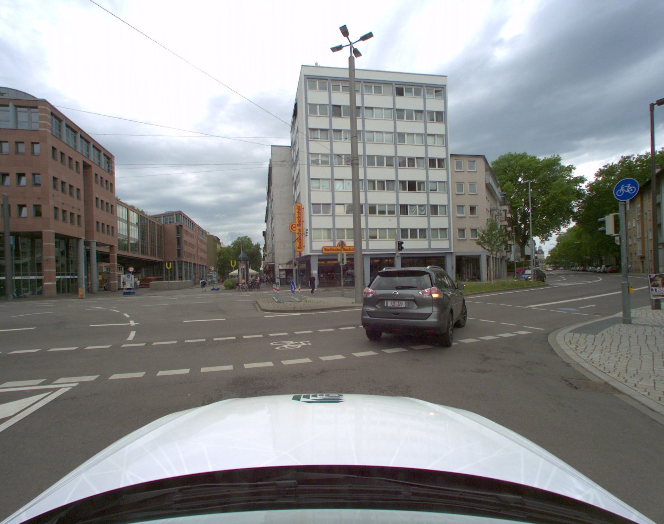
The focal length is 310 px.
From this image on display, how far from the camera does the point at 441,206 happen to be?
38980mm

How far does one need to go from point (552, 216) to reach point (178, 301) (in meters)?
85.0

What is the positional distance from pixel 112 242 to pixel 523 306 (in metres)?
50.4

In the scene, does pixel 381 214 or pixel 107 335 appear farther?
pixel 381 214

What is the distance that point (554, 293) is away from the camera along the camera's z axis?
1854 cm

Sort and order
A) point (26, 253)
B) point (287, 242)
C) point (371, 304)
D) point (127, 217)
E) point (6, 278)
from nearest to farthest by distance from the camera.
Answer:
point (371, 304)
point (6, 278)
point (26, 253)
point (287, 242)
point (127, 217)

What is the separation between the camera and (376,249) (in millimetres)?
36575

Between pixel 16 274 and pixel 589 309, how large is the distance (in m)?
50.8

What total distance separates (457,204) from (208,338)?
3801 centimetres

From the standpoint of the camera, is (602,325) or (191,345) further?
(602,325)

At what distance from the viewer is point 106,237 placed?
1661 inches

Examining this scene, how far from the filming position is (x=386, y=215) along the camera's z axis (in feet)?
122

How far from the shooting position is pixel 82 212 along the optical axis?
38470 mm

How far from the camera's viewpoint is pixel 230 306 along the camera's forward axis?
17061 millimetres

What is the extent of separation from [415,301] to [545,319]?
6.99 meters

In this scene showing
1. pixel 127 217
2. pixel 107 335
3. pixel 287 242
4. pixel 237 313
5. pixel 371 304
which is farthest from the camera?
pixel 127 217

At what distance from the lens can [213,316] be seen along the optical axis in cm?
1255

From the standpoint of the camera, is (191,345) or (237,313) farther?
(237,313)

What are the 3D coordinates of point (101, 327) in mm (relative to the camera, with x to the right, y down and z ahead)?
(-7337, 2059, 9397)

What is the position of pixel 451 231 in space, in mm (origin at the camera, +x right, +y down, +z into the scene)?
(14252, -3497, 38710)

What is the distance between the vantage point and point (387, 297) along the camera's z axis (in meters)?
6.30

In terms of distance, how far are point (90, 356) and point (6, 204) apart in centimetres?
3554

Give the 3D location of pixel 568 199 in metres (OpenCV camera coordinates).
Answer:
(49.62, -12.79, 69.70)
